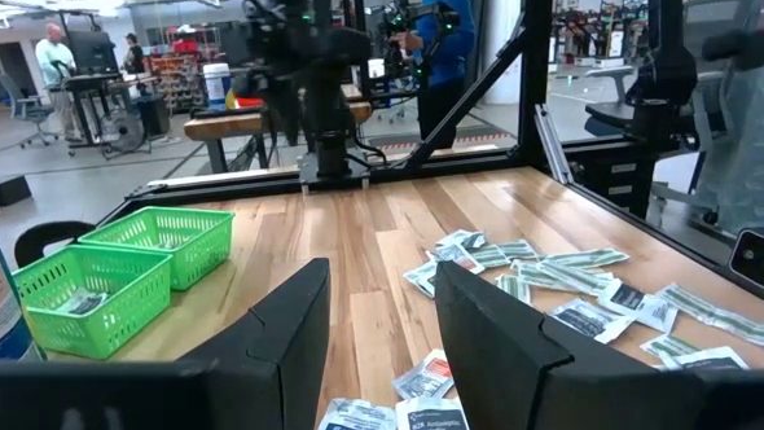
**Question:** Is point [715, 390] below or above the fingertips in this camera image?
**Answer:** below

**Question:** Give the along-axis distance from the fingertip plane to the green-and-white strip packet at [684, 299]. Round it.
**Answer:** 9in

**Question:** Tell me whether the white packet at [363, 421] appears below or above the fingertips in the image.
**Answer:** below

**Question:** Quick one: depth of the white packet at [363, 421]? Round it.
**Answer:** 11in

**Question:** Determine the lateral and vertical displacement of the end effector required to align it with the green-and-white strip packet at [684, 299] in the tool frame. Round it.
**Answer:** right: 11in / down: 6in

